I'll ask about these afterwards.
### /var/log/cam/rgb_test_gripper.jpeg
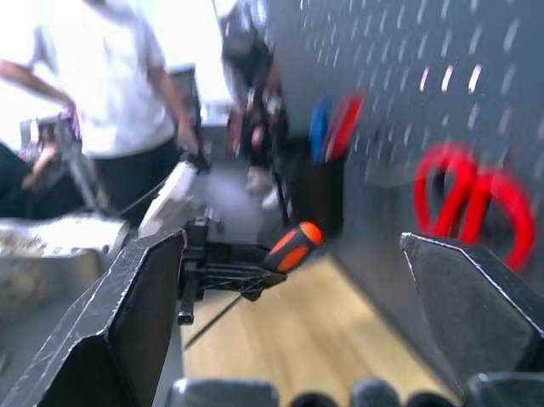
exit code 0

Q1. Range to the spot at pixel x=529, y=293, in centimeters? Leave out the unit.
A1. 6.6

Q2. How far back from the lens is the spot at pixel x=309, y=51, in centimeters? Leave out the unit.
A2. 45.1

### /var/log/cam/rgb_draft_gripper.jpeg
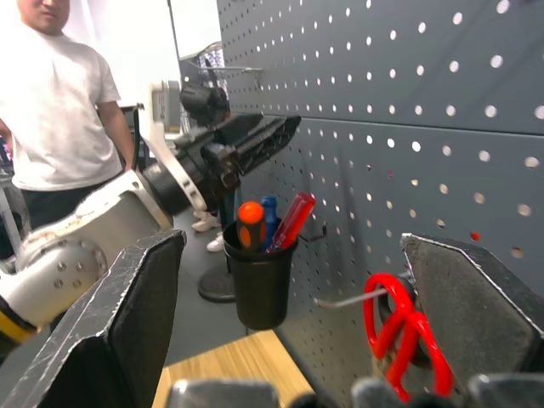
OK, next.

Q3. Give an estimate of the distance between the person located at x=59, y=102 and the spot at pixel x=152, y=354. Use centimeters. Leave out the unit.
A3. 126.7

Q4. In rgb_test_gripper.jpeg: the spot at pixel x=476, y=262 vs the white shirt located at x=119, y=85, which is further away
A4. white shirt located at x=119, y=85

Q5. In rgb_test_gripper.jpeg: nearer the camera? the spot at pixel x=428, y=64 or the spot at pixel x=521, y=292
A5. spot at pixel x=521, y=292

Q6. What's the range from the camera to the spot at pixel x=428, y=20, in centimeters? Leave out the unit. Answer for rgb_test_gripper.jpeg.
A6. 24.4

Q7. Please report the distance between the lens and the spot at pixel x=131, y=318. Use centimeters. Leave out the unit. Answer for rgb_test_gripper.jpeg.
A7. 6.5

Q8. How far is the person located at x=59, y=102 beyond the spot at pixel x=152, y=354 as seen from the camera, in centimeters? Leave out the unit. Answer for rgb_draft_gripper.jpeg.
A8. 101.6

